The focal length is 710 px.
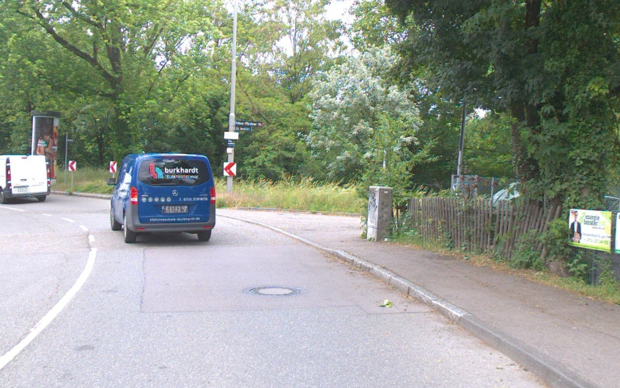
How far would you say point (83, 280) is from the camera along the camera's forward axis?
9.78 meters

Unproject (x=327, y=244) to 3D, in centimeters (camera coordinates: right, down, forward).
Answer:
(35, 96, 1420)

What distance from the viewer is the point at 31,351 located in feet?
19.5

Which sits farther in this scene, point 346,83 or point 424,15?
point 346,83

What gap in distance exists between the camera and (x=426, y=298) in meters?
8.52

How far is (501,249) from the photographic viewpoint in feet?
37.9

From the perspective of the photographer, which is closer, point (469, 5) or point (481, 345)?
point (481, 345)

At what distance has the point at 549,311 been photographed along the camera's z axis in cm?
734

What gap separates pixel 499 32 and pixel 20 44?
3036 centimetres

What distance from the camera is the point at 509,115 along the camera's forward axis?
10867 mm

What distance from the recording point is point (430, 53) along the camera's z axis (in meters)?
12.2

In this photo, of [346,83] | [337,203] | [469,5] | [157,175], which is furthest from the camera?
[346,83]

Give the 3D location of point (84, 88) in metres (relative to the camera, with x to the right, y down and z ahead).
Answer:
(-11.84, -5.29, 36.82)

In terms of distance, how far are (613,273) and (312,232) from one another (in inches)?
339

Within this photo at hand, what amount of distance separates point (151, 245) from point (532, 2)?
8.46m

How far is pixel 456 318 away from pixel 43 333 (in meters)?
4.06

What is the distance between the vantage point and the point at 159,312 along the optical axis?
25.2 feet

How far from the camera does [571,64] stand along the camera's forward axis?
10150mm

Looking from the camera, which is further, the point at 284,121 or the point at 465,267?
the point at 284,121

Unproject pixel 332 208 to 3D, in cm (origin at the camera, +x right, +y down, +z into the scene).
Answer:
(83, 51, 2596)

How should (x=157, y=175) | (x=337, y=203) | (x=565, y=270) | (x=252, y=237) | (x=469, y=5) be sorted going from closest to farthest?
(x=565, y=270), (x=469, y=5), (x=157, y=175), (x=252, y=237), (x=337, y=203)

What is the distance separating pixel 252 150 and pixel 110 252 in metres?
25.7

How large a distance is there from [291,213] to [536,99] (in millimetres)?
12650
